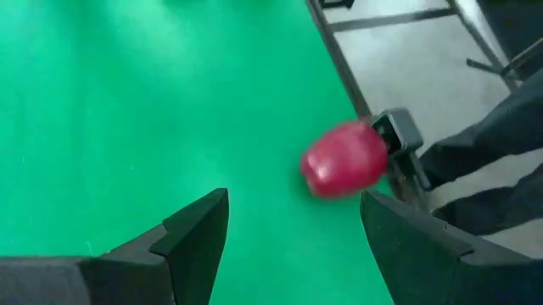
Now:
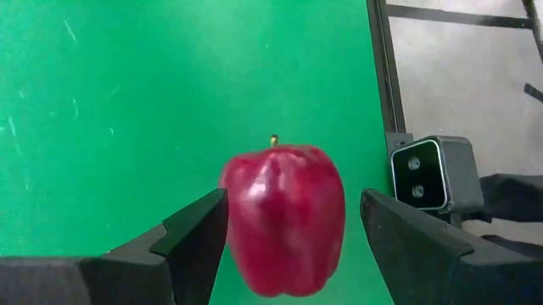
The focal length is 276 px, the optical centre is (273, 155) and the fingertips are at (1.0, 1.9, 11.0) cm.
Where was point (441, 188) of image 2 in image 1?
[399, 141]
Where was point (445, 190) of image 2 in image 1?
[401, 142]
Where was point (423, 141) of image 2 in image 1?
[381, 115]
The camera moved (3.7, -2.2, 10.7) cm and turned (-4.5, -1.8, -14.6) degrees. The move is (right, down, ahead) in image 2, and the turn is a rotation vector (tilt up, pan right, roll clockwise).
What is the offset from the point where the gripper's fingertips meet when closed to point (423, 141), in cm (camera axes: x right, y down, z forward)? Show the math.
Match in image 1: (381, 115)
Lens distortion: small, but the parallax is too slight for a reliable depth
Estimated depth ≈ 16.9 cm
Right of the camera = (x − centre x) × depth / focal length = (423 − 273) × 16.9 / 276 = 9.2 cm
Down from the camera = (y − centre y) × depth / focal length = (141 − 155) × 16.9 / 276 = -0.9 cm
Offset = (right, down, depth) − fingertips = (9.2, -0.9, 16.9) − (1.0, 1.9, 11.0) = (8.2, -2.8, 5.9) cm
Is that point where the fingertips would close? no
